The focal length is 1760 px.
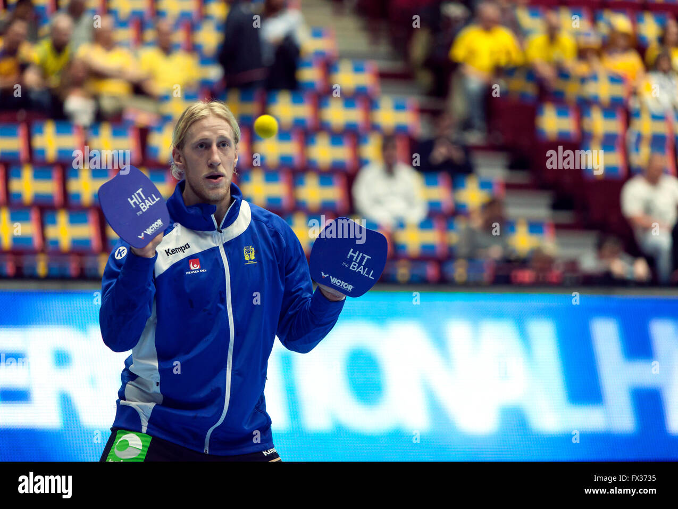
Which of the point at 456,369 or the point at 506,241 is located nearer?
the point at 456,369

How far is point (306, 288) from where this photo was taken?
6.30 m

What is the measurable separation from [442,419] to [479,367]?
1.72 feet

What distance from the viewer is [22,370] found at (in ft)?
32.3

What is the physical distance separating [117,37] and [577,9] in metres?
5.47

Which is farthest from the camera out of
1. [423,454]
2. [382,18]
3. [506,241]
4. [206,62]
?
[382,18]

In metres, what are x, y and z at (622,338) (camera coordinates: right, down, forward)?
(1.78, 0.53, 11.04)

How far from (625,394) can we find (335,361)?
187 centimetres

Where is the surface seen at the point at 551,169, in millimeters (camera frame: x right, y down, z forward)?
(2088, -832, 17268)

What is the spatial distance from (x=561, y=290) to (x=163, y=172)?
4.55 meters

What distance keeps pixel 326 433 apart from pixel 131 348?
14.2ft

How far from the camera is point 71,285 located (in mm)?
10553

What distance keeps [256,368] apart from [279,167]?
955 centimetres

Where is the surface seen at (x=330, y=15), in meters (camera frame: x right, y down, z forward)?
(-0.10, -2.72, 20.05)

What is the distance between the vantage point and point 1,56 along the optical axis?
14911mm

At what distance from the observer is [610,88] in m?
18.0

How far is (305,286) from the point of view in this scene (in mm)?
6305

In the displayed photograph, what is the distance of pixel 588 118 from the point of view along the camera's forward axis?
1769 cm

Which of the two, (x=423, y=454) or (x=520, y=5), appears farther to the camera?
(x=520, y=5)

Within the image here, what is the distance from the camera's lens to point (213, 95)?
1626 cm

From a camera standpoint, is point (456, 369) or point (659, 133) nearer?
point (456, 369)

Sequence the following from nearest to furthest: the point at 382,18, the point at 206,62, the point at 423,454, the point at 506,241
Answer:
1. the point at 423,454
2. the point at 506,241
3. the point at 206,62
4. the point at 382,18

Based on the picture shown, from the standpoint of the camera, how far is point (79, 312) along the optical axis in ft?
33.1
